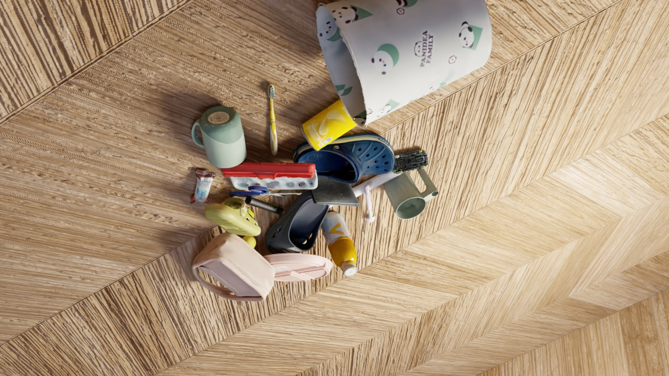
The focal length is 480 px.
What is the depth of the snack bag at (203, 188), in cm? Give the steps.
Edge pixels: (206, 170), (200, 202)
Actual size across the view ≈ 7.6 cm
Size in pixels = √((206 - 200)² + (202 - 170)²) = 33 px
Depth = focal length × actual size / size in pixels = 480 × 7.6 / 33 = 110.5 cm
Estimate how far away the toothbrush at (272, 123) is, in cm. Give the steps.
Edge pixels: (271, 84), (274, 155)
Actual size across the view ≈ 15.3 cm
Size in pixels = √((274 - 271)² + (155 - 84)²) = 71 px
Depth = focal length × actual size / size in pixels = 480 × 15.3 / 71 = 103.4 cm
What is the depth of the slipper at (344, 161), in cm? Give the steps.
Edge pixels: (293, 161), (391, 146)
Actual size across the view ≈ 23.2 cm
Size in pixels = √((391 - 293)² + (161 - 146)²) = 99 px
Depth = focal length × actual size / size in pixels = 480 × 23.2 / 99 = 112.5 cm
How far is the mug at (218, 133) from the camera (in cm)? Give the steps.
Edge pixels: (218, 105), (218, 168)
Actual size across the view ≈ 12.8 cm
Size in pixels = 168 - 105 = 63 px
Depth = focal length × actual size / size in pixels = 480 × 12.8 / 63 = 97.5 cm
